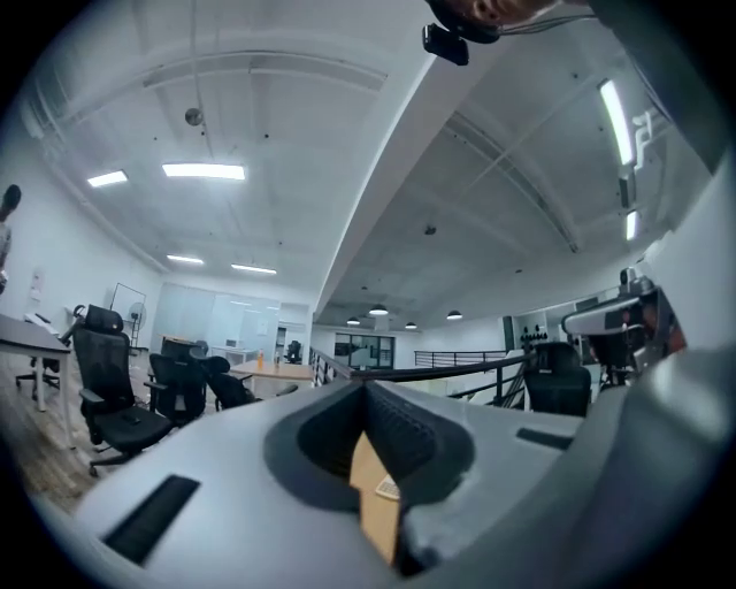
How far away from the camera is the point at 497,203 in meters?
2.427

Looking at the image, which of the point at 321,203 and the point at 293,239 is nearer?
the point at 321,203

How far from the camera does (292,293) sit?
5.313 m

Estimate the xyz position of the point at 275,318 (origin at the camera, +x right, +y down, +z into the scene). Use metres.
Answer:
(-2.757, 0.688, 4.840)

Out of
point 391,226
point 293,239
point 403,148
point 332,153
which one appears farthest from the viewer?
point 293,239

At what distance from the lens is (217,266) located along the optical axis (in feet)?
14.466

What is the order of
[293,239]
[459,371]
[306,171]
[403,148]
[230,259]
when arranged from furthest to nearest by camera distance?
[230,259] → [293,239] → [306,171] → [459,371] → [403,148]

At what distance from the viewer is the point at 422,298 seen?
6961mm

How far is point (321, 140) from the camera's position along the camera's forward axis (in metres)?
1.787

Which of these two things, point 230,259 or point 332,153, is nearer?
point 332,153

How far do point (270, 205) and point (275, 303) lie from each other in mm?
3026

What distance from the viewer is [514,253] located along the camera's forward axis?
3.766 meters

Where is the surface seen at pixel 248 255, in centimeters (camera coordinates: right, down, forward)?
(-363.7, -120.8, 468.1)

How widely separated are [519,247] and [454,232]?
6.565 ft

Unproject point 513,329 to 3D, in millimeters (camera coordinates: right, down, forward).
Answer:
(5632, 1330, 5493)

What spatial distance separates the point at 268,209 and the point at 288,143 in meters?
1.577

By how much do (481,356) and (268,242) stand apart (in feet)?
25.579

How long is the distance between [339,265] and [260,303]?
12.815 feet

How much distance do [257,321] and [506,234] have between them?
22.332 feet

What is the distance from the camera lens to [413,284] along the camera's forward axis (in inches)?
238.95

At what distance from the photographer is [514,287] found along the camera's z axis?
5.050m

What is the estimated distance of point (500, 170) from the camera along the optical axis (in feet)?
5.870

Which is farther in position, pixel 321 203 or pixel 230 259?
pixel 230 259
